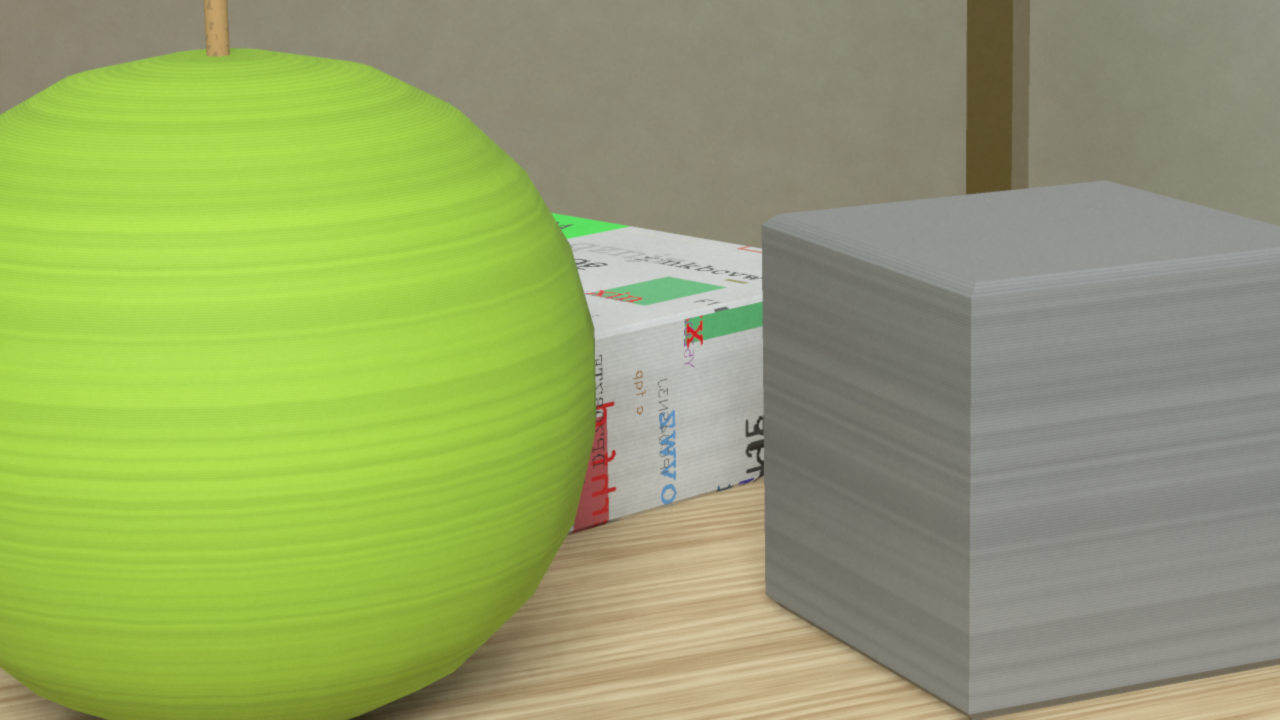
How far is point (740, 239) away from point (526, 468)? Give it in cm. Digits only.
396
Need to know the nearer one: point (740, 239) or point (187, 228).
point (187, 228)
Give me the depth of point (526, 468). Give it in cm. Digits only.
31
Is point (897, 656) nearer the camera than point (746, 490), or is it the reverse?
point (897, 656)
